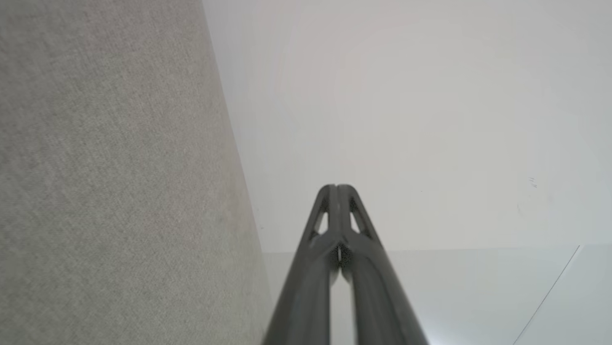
Prompt: For this image, determine the depth of pixel (x=346, y=64). Report lengths in centimeters. A rough figure will do.
Response: 51

Prompt: Depth to pixel (x=398, y=10), please. Report lengths in centimeters. A rough figure will do.
Response: 45

Prompt: Farther one, pixel (x=161, y=34) or pixel (x=274, y=105)?
Response: pixel (x=274, y=105)

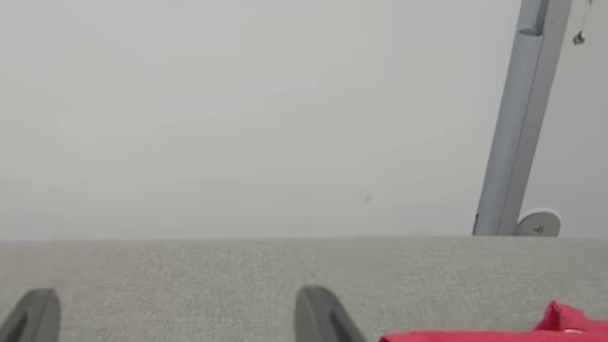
Prompt: For this image, determine the depth of pixel (x=97, y=143). Report lengths in centimeters. A rough figure will do.
Response: 54

Prompt: Depth to pixel (x=187, y=190), please. Report lengths in centimeters. A rough figure will do.
Response: 57

Prompt: Farther one, pixel (x=27, y=181) or pixel (x=575, y=109)?
Response: pixel (x=575, y=109)

